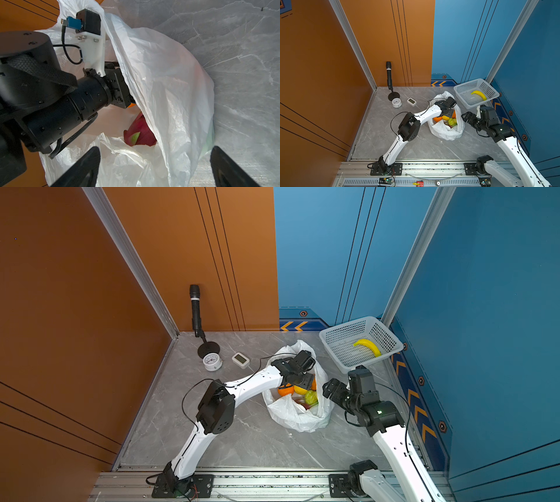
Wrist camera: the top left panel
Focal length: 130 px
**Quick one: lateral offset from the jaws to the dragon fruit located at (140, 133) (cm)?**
Left: 2.5 cm.

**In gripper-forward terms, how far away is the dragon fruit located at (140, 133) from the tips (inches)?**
4.5 in.

